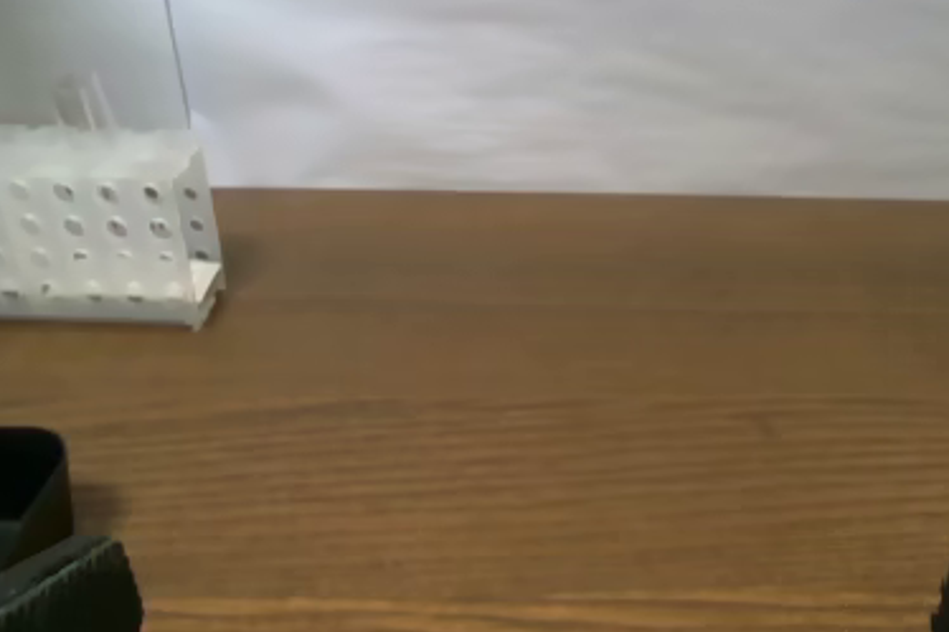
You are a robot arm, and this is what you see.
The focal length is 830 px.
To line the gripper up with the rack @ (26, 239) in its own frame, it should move 0.272 m to the left and 0.090 m down.
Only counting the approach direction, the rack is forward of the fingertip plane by 0.325 m.
